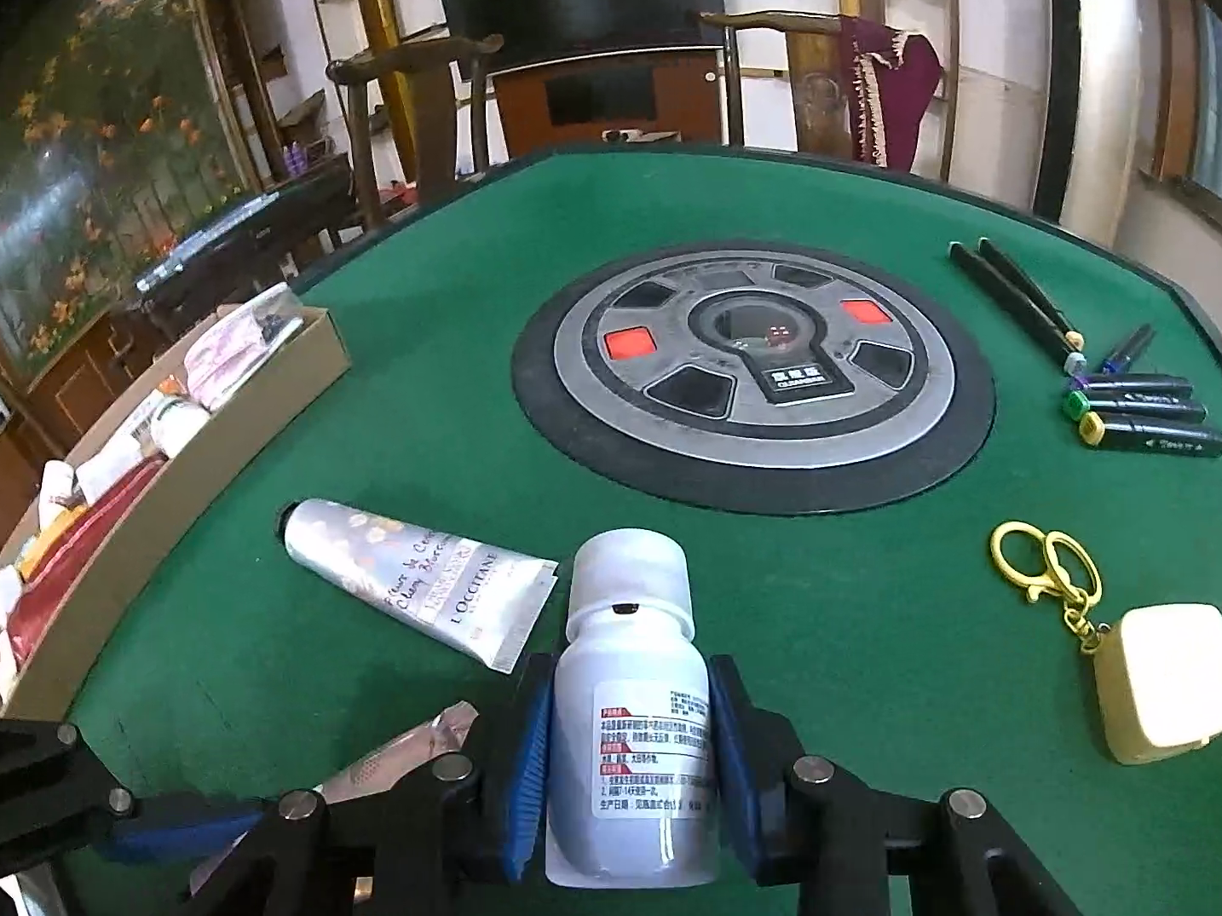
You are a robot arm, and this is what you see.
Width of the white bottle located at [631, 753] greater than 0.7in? yes
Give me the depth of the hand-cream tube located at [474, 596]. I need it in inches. 5.7in
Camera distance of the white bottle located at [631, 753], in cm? 8.9cm
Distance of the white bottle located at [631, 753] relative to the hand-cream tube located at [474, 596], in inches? 2.9in
